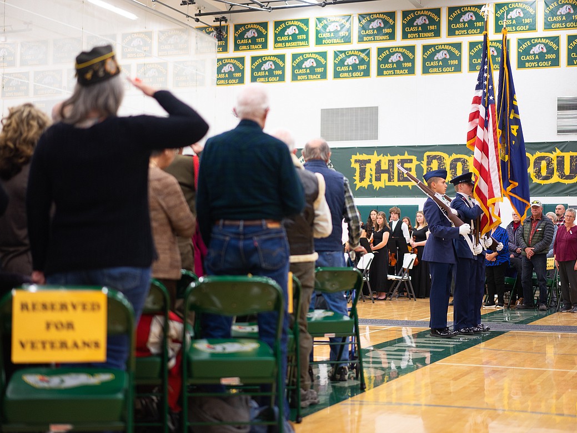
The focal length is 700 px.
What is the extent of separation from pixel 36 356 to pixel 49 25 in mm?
9462

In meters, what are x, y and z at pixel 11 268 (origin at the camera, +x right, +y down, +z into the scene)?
(-1.24, 0.23, 3.16)

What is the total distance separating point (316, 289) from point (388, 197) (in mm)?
11756

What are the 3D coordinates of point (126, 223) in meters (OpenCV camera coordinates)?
(-0.52, 0.02, 2.28)

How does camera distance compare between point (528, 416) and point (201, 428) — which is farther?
point (528, 416)

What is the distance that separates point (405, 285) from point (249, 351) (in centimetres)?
1044

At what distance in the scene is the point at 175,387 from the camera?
10.2ft

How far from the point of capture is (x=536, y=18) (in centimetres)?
1515

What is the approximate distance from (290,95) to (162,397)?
1472 cm

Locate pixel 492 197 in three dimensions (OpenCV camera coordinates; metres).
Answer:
(2.39, -0.23, 8.19)

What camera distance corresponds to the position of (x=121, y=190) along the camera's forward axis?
89.8 inches

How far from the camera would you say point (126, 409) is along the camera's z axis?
2199 mm

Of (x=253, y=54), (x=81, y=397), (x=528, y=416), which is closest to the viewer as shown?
(x=81, y=397)

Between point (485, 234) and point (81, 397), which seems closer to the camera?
point (81, 397)

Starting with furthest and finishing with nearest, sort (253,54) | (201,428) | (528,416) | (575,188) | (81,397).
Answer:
(253,54), (575,188), (528,416), (201,428), (81,397)

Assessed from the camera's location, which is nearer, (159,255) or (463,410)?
(159,255)

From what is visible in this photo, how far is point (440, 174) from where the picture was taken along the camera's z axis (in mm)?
7381

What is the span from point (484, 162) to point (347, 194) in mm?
4007

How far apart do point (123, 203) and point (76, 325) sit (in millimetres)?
411

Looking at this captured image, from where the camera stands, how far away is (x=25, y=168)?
3.15m

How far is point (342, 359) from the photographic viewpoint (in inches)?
197

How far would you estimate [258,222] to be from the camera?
10.2 feet

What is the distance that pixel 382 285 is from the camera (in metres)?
12.7
